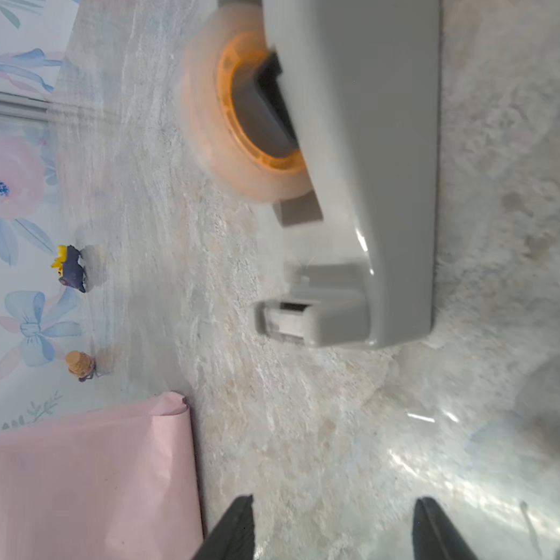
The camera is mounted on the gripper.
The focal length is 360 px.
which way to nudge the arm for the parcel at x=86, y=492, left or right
left
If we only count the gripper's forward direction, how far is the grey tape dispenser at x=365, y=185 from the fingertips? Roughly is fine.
37 millimetres
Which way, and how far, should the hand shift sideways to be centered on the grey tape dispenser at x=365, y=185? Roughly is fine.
right: 10 millimetres
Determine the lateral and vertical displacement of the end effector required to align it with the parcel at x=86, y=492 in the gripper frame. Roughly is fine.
left: 176 millimetres, down: 139 millimetres
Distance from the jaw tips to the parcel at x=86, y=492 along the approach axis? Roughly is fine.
118 millimetres
